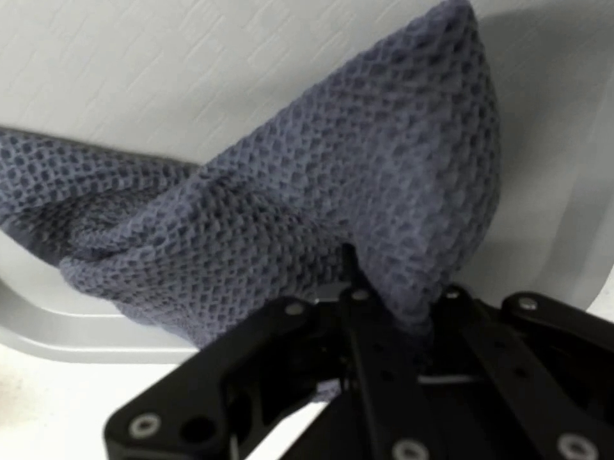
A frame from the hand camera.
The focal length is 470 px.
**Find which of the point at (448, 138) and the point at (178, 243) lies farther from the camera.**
The point at (178, 243).

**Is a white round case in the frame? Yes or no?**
No.

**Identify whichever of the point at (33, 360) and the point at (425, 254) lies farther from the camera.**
The point at (33, 360).

